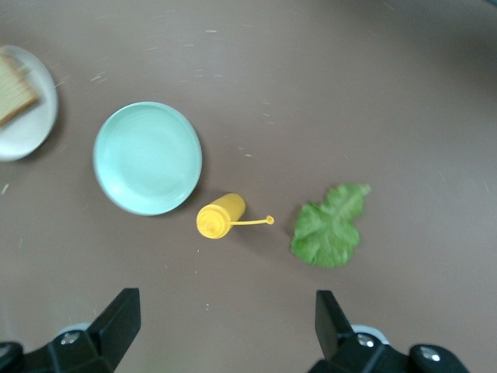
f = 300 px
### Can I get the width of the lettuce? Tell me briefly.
Approximately 9.6 centimeters.

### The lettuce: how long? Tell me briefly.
14.1 centimeters.

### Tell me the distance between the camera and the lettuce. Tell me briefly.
50.3 centimeters from the camera.

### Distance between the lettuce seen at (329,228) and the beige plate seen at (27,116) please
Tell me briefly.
Straight line: 60.7 centimeters.

